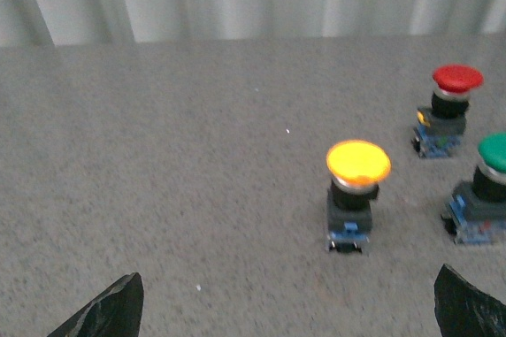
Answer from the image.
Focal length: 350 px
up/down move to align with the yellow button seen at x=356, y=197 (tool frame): down: 0.040 meters
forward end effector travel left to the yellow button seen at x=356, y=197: 0.118 meters
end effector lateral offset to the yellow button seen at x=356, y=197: right: 0.057 meters
